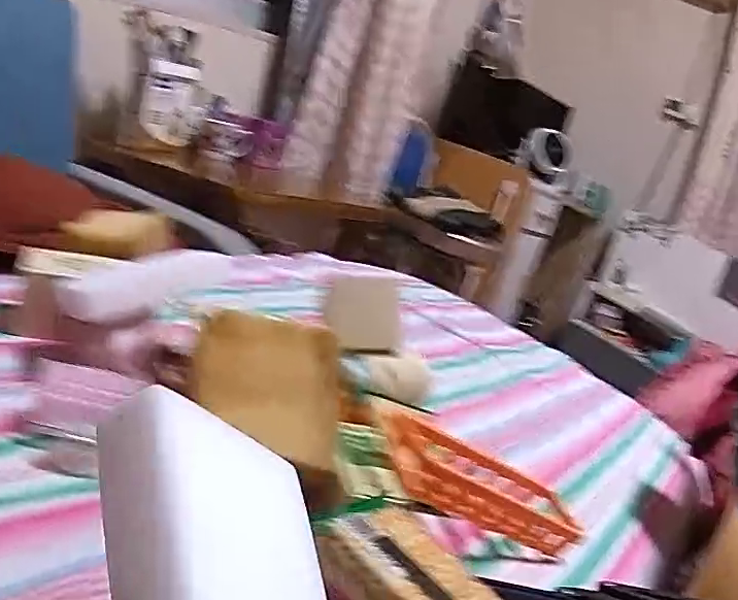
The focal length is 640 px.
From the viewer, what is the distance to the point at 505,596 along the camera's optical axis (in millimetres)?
230

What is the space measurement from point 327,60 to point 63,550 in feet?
5.57

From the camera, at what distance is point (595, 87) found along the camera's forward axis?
2.88 metres

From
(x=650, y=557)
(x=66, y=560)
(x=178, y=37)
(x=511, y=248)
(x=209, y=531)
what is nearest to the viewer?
(x=209, y=531)

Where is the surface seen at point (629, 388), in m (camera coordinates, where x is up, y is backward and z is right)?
(-0.294, -2.484, 1.098)

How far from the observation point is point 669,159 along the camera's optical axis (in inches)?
109.78

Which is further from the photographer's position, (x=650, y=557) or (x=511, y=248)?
(x=511, y=248)

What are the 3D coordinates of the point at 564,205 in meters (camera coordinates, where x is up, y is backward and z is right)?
(0.466, -2.803, 0.899)

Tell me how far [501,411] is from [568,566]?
0.21 metres

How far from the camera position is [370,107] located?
1.77 meters

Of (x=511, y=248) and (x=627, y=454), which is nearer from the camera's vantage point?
(x=627, y=454)

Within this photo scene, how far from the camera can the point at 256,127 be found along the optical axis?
1502 mm

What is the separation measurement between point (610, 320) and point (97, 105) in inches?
88.17

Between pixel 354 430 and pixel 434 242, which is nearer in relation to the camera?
pixel 354 430

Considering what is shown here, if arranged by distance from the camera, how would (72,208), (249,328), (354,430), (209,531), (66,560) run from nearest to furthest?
(209,531), (66,560), (249,328), (354,430), (72,208)

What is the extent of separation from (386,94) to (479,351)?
1291 millimetres

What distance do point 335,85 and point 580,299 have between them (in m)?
1.60

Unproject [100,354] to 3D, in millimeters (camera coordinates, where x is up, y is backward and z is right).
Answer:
(-28, -342, -154)

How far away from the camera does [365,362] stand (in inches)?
16.99

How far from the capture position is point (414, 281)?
35.89 inches

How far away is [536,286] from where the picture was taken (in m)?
2.85

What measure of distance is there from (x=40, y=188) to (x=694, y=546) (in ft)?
2.13

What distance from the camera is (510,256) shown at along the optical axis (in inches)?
92.47
